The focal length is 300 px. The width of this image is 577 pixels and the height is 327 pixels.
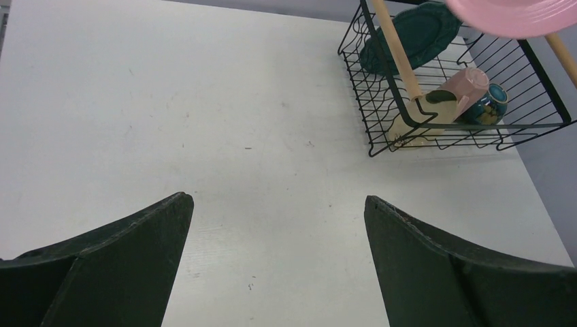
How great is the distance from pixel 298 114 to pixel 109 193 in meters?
0.366

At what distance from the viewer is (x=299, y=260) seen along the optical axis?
493 millimetres

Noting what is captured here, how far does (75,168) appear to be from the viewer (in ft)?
1.473

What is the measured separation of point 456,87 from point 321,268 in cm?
46.2

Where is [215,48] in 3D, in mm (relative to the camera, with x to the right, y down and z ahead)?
(-149, -248, 611)

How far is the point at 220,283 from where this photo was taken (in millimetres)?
446

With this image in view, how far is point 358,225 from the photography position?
1.799 ft

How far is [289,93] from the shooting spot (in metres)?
0.620

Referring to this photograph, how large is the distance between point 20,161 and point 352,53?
2.189ft

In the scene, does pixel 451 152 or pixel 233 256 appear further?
pixel 451 152

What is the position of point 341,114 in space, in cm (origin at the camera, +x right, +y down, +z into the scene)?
(11.7, -11.5, 63.7)

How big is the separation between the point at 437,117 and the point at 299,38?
356 mm

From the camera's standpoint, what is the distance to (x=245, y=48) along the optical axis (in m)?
0.632

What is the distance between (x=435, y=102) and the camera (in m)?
0.577

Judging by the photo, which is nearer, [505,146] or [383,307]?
[383,307]

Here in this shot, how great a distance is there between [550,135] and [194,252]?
876mm

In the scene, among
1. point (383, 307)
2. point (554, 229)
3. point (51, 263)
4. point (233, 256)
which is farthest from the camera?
point (554, 229)

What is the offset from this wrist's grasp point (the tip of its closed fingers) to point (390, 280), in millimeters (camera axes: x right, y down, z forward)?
(44, 26, -39)

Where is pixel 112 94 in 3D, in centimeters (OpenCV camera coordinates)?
(-30.5, -12.7, 51.1)

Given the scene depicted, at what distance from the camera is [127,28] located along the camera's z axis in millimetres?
570

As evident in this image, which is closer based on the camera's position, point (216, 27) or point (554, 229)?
point (216, 27)

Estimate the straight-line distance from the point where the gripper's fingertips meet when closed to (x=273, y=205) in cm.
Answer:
37.1

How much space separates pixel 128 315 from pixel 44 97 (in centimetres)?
54.2

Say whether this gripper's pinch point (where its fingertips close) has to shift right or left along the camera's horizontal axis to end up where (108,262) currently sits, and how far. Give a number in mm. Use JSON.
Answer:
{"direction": "left", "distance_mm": 45}

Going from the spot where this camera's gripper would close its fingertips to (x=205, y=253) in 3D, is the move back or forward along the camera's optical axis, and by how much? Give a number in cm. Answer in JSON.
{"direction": "forward", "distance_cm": 30.6}

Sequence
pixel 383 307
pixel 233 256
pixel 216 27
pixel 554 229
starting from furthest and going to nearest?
1. pixel 554 229
2. pixel 216 27
3. pixel 383 307
4. pixel 233 256

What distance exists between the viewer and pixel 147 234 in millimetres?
104
